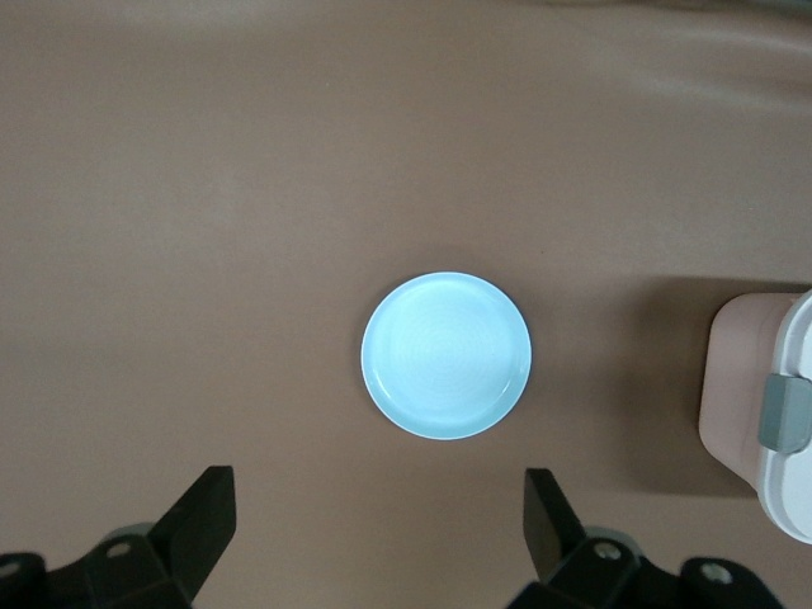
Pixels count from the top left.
Is the blue plate at (443, 355) within a radius of 19 centimeters around the gripper fingertips?
Answer: No.
